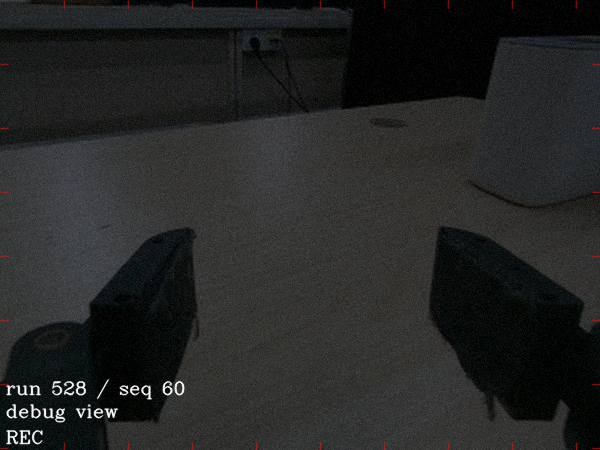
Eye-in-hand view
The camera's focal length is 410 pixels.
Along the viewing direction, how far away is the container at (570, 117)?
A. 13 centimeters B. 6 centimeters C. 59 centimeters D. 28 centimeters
D. 28 centimeters

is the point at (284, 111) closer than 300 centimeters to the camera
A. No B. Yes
B. Yes

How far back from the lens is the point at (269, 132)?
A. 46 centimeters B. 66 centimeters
A. 46 centimeters

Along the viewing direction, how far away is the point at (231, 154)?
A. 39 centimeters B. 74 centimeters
A. 39 centimeters

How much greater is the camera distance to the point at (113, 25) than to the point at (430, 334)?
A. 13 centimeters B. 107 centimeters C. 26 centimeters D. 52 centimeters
B. 107 centimeters

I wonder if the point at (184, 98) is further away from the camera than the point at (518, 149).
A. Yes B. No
A. Yes

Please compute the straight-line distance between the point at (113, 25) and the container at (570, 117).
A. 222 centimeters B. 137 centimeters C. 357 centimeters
B. 137 centimeters

